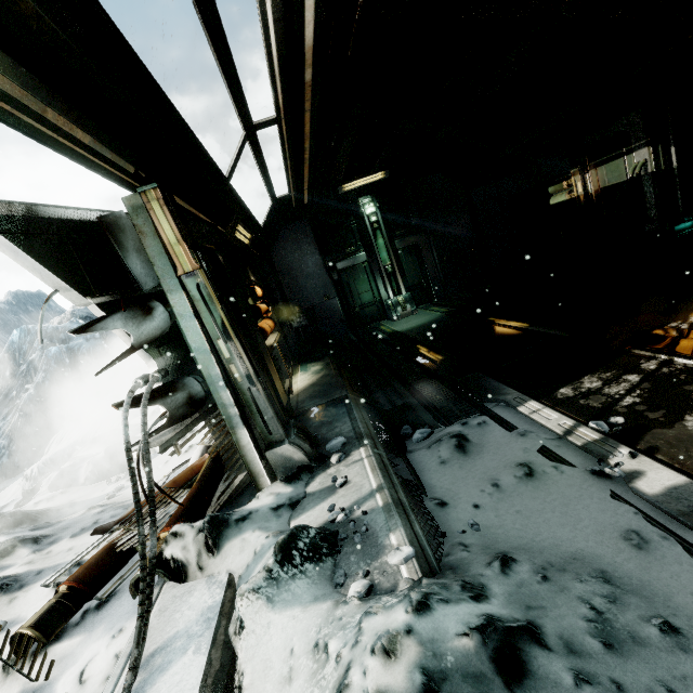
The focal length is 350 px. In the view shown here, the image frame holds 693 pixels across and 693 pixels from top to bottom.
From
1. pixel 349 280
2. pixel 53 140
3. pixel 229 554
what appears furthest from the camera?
pixel 349 280

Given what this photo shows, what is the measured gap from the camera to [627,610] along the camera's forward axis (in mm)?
1622

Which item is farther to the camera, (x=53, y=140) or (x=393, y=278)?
(x=393, y=278)

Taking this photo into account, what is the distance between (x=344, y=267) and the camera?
11.6m

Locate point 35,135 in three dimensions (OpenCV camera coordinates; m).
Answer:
(-1.46, -0.99, 1.63)

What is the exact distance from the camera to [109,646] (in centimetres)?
238

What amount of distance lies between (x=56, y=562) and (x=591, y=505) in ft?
16.1

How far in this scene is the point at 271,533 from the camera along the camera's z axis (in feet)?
8.25

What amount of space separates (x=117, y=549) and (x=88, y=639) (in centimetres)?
62

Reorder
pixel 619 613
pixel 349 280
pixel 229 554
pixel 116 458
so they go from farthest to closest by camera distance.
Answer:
pixel 349 280 → pixel 116 458 → pixel 229 554 → pixel 619 613

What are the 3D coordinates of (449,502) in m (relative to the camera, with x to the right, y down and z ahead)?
(0.81, 1.23, 2.72)

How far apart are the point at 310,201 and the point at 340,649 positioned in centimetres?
930

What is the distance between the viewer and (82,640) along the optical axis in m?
2.56

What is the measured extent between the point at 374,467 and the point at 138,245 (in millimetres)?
2747

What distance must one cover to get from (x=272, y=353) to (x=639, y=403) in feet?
16.2

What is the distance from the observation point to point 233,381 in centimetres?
320

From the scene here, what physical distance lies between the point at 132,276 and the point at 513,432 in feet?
12.6

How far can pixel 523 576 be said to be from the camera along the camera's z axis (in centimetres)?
183

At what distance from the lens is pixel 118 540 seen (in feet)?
10.6

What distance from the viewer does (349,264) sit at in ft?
38.2

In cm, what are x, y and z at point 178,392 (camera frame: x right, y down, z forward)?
(-144, 39, 297)

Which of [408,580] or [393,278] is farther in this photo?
[393,278]

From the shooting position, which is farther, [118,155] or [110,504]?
[110,504]
